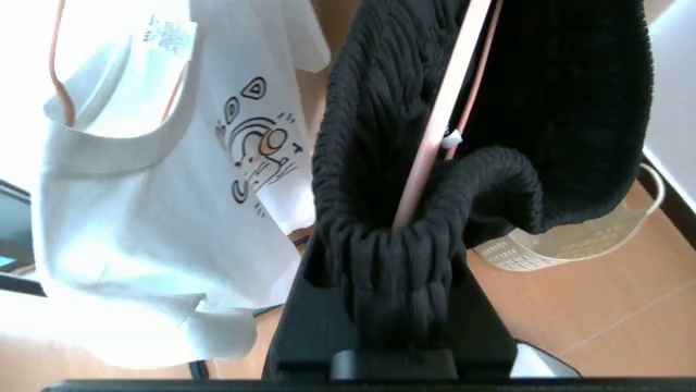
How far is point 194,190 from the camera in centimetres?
31.1

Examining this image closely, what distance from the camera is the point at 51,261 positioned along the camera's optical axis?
19.1 centimetres

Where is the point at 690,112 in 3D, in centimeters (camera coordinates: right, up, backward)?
(101.4, 24.7, -101.8)

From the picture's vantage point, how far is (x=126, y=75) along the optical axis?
226 mm

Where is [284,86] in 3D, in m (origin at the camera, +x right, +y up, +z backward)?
(-0.080, 0.147, -0.466)

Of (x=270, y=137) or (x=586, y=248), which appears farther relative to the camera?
(x=586, y=248)

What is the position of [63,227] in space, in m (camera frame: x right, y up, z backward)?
(-0.155, -0.017, -0.192)

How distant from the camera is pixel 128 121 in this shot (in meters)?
0.23

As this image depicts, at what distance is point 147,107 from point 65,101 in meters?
0.06

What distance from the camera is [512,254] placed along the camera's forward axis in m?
1.01

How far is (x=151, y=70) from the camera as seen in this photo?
246mm

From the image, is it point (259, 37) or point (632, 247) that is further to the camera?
point (632, 247)

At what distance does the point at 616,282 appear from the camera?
1.21 meters

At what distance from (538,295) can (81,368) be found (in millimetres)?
1527

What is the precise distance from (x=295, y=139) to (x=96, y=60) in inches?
14.24

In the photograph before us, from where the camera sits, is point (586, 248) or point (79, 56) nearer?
point (79, 56)

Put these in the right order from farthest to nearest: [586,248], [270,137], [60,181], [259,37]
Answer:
1. [586,248]
2. [270,137]
3. [259,37]
4. [60,181]

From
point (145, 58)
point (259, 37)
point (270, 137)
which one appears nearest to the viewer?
point (145, 58)

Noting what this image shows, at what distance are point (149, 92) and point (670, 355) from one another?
62.61 inches

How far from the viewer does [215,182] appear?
1.141ft

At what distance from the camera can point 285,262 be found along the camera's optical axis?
1.979ft

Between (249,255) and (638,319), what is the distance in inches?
53.43

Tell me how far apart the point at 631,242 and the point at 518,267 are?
1.685 feet
